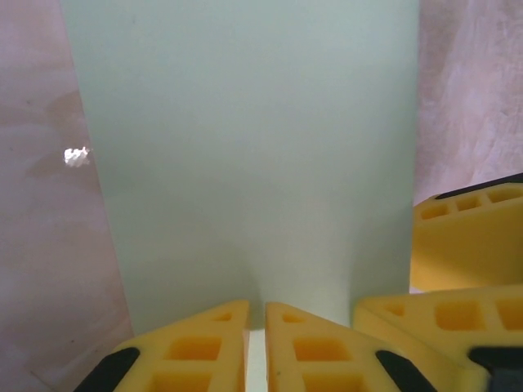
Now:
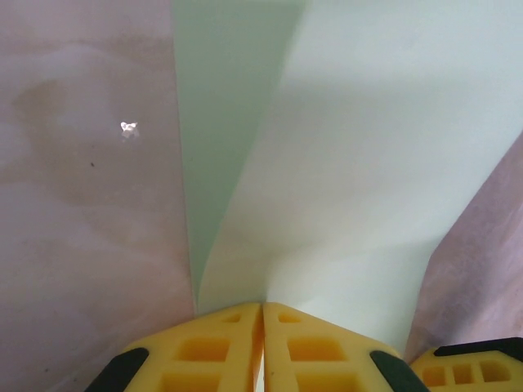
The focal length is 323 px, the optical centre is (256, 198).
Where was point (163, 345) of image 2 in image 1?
on the gripper
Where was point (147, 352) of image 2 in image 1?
on the gripper
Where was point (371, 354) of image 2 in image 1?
on the gripper
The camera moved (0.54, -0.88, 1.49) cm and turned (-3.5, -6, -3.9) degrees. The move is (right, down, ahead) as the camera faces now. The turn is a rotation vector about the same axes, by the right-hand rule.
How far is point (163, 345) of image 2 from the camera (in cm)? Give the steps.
Same point in image 1: it moves with the camera, so can't triangulate
Depth ~ 6.5 cm
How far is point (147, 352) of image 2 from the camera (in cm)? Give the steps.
Same point in image 1: it moves with the camera, so can't triangulate
Depth ~ 6.2 cm
